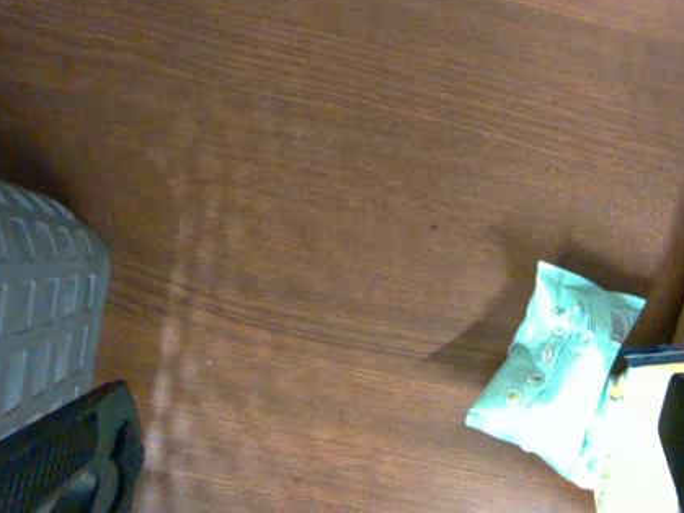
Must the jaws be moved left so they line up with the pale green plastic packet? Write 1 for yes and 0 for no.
0

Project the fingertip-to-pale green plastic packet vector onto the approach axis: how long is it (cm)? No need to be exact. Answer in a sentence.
I'd say 18 cm.

